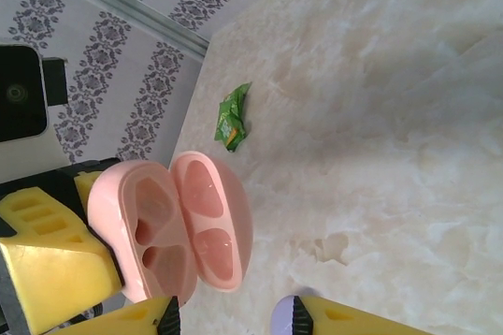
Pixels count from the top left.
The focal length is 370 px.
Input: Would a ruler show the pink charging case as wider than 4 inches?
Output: No.
